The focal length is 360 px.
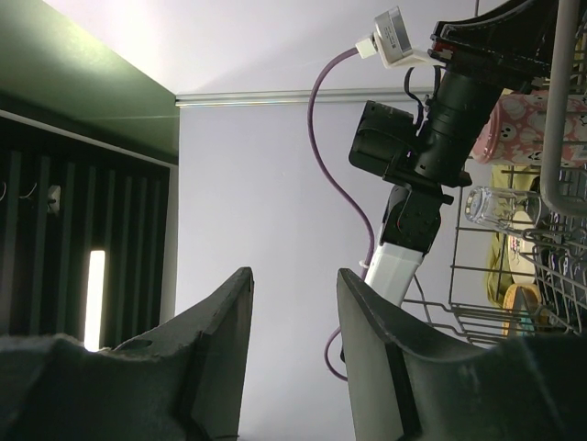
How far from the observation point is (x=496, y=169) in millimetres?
811

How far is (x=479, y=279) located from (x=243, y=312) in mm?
932

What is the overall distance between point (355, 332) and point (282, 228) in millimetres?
944

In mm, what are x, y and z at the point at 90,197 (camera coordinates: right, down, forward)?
(-1207, -160, 2080)

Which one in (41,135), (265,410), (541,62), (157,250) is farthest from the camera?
(157,250)

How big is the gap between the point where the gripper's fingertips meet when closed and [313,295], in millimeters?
892

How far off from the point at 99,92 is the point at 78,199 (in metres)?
0.900

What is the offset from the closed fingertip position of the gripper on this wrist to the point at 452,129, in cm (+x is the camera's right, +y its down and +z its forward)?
(15.4, -11.3, 20.2)

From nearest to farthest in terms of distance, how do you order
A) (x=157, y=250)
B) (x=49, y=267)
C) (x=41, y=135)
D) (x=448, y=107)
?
(x=448, y=107)
(x=41, y=135)
(x=49, y=267)
(x=157, y=250)

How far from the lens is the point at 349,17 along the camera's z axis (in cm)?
63.6

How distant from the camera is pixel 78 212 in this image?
2.019 metres

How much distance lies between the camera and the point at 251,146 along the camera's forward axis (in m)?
1.054

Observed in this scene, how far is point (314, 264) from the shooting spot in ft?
3.344

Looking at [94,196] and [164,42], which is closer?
[164,42]

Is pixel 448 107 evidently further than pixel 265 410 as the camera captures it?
No

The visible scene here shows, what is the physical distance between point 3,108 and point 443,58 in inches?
72.45

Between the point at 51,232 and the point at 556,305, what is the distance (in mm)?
2172

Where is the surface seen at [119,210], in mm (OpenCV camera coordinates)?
(-1139, -87, 2293)

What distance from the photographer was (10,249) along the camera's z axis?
5.541 feet

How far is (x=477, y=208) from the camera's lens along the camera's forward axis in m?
0.472

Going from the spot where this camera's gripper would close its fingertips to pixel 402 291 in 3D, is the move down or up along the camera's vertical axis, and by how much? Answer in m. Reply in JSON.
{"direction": "down", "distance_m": 0.063}

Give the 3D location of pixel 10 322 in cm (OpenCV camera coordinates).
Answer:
(-139.3, 47.8, 172.6)

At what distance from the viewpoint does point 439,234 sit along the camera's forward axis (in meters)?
0.931

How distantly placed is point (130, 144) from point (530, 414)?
2.409 meters

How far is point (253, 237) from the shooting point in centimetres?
106.3

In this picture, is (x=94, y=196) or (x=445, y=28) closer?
(x=445, y=28)

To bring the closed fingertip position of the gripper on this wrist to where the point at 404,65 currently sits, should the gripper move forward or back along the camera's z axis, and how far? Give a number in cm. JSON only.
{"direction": "forward", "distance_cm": 18.9}
